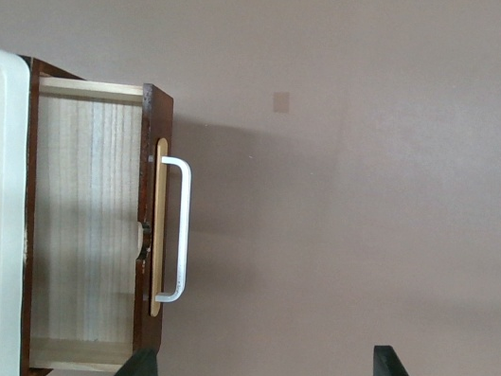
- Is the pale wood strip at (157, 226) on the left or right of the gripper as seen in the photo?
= left
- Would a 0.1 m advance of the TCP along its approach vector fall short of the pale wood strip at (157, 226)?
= Yes
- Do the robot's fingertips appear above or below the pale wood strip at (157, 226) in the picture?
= Below
